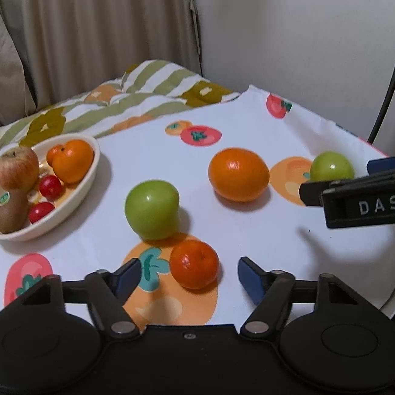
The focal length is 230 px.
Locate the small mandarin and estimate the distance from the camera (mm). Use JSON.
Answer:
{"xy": [194, 264], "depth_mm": 158}

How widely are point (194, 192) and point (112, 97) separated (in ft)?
3.013

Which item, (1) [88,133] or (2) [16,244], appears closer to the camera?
(2) [16,244]

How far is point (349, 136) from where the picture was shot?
0.221 m

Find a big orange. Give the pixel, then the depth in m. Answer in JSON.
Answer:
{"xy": [238, 174], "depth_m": 0.203}

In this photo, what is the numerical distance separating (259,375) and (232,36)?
1227 mm

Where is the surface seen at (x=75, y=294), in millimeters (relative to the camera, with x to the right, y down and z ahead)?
(-56, 43, 85)

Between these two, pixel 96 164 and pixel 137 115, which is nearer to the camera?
pixel 96 164

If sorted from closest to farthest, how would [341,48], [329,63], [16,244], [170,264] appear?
[170,264], [16,244], [341,48], [329,63]

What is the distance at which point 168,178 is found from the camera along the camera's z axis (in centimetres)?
26.5

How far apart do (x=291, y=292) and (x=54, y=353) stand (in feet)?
0.292

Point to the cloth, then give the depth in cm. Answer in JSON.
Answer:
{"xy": [139, 152], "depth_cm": 30.8}

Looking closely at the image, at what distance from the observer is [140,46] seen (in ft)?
3.621

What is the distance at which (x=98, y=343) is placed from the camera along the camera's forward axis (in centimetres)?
4.8

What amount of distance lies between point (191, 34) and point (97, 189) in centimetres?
130.3

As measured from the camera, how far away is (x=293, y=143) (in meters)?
0.308

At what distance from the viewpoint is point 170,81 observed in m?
0.927

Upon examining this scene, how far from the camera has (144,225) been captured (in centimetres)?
18.1

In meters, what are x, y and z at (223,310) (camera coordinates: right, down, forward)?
(0.021, 0.087, 0.158)

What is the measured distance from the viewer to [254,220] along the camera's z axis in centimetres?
21.6
